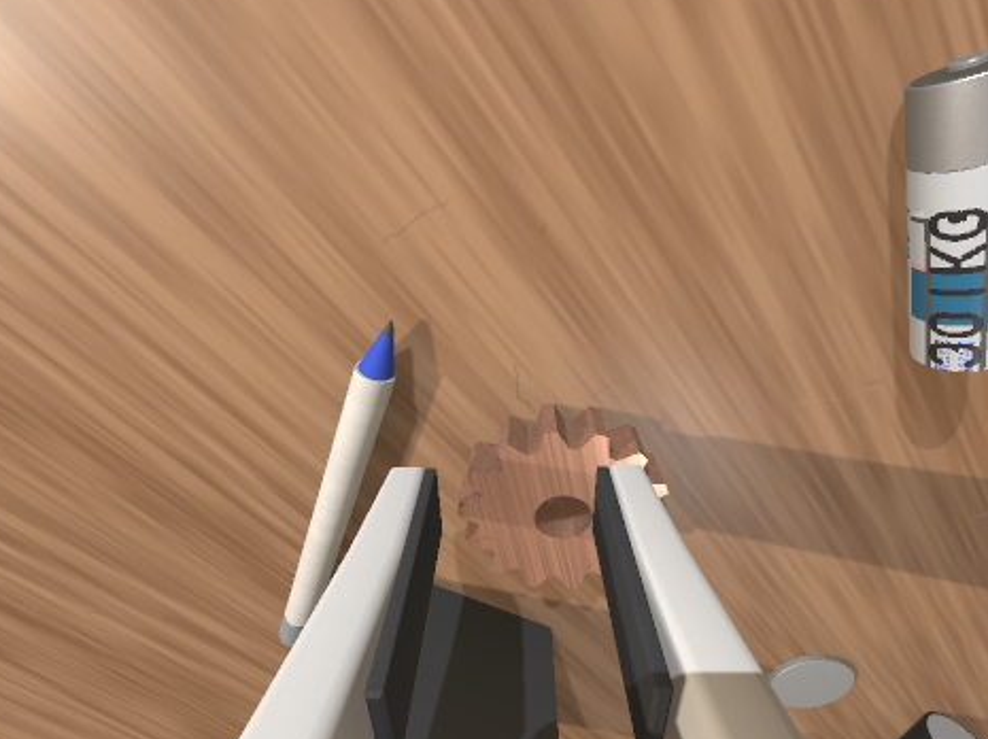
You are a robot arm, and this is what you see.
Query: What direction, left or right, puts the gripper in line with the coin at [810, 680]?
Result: Right.
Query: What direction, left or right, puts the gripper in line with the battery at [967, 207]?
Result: Right.
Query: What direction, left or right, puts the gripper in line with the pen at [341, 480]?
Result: Left.
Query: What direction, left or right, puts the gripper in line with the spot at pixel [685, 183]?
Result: Right.
